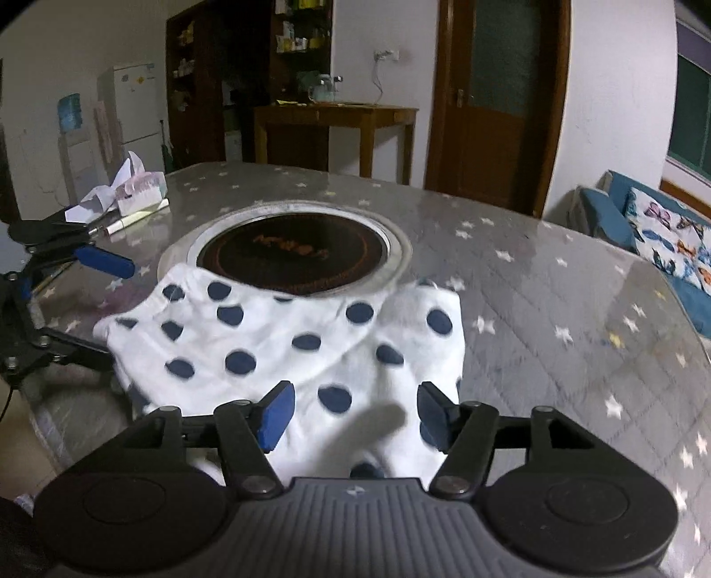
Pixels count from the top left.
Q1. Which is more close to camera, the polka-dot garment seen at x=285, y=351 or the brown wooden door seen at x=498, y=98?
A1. polka-dot garment

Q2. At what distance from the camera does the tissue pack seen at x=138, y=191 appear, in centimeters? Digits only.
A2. 45.4

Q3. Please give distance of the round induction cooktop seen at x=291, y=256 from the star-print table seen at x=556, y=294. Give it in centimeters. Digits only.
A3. 32.1

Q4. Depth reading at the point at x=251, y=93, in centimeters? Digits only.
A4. 313.3

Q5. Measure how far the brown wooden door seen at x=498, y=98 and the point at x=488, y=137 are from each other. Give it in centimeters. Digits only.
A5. 31.2

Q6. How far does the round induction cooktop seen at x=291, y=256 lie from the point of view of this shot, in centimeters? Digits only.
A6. 38.7

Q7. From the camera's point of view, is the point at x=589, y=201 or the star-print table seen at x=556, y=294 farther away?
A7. point at x=589, y=201

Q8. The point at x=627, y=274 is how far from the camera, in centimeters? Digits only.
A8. 40.3

